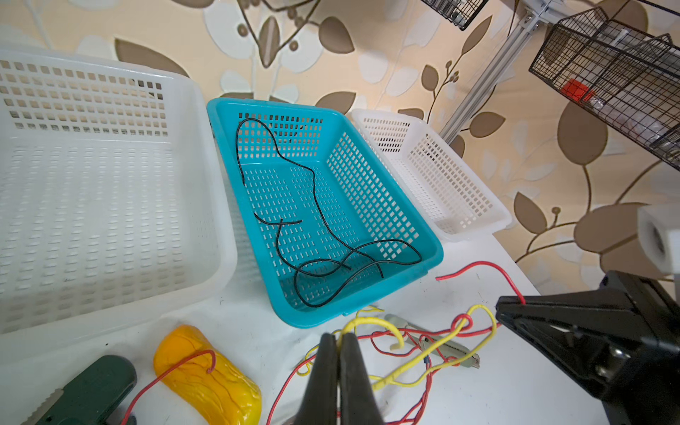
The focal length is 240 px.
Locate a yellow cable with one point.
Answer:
(371, 321)

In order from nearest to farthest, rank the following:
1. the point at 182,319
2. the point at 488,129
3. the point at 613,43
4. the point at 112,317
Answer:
1. the point at 112,317
2. the point at 182,319
3. the point at 613,43
4. the point at 488,129

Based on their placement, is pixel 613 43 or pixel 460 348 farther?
pixel 613 43

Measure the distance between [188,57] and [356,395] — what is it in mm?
499

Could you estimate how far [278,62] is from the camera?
1.462ft

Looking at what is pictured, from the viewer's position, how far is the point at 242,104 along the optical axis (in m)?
0.39

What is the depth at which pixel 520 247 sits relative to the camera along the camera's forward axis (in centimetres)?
64.7

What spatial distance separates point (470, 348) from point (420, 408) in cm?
14.8

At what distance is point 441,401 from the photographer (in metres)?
0.32

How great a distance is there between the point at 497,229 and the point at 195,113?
21.43 inches

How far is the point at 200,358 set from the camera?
22.1cm

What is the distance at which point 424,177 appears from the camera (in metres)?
0.65

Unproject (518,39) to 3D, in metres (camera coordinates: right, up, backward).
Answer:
(0.449, 0.405, -0.594)

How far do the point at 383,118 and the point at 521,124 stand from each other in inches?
14.86

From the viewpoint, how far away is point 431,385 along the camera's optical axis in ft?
1.08

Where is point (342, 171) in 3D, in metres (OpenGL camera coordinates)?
(0.006, 0.077, -0.490)

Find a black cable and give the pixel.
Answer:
(316,205)

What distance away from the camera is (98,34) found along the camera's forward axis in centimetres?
33.1

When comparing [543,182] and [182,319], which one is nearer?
[182,319]
